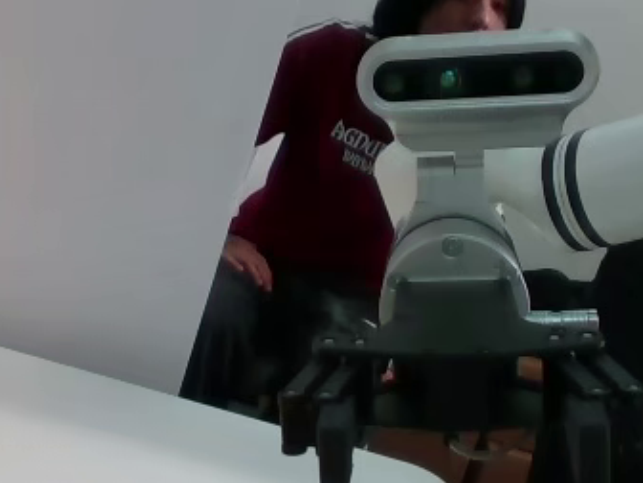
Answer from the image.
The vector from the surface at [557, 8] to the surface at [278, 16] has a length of 2204mm.
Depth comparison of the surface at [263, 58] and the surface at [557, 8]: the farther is the surface at [557, 8].
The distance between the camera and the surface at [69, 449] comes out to 676mm.
